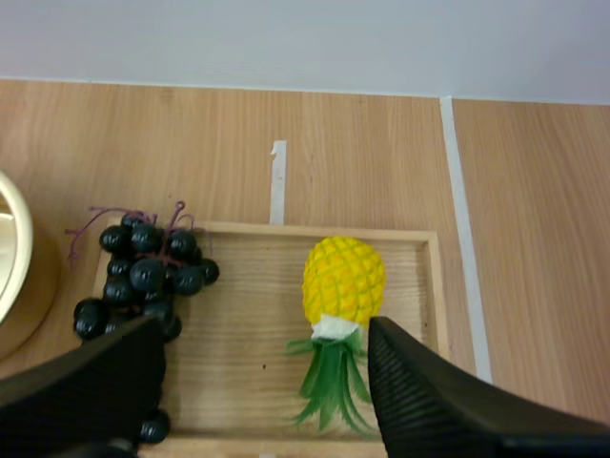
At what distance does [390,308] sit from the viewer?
0.29m

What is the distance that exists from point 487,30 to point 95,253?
366 mm

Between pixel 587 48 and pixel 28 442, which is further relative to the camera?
pixel 587 48

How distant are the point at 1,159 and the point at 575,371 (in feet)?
1.68

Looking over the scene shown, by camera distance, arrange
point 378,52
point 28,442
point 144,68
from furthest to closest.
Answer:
point 144,68 → point 378,52 → point 28,442

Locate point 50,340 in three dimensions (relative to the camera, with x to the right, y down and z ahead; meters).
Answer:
(-0.195, 0.082, 0.277)

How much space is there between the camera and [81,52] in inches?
12.61

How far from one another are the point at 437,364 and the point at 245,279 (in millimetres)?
222

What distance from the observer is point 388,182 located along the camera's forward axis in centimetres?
33.4

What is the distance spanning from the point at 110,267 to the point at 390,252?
209 mm

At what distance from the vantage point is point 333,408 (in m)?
0.23

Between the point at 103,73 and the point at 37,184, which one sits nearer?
the point at 37,184

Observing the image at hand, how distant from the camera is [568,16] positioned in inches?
11.12

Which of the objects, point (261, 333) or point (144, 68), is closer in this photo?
point (261, 333)

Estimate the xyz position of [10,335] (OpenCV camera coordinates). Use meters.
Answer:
(-0.199, 0.069, 0.245)

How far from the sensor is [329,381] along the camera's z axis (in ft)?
0.74

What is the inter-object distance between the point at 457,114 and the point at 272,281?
0.800 feet

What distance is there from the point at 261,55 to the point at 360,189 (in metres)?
0.15

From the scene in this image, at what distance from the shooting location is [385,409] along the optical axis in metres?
0.10

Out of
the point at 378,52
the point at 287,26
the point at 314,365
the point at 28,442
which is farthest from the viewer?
the point at 378,52

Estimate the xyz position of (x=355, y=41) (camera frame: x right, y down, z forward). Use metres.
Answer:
(0.040, -0.160, 0.307)

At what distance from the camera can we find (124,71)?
1.118 ft

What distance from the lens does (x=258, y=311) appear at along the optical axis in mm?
282
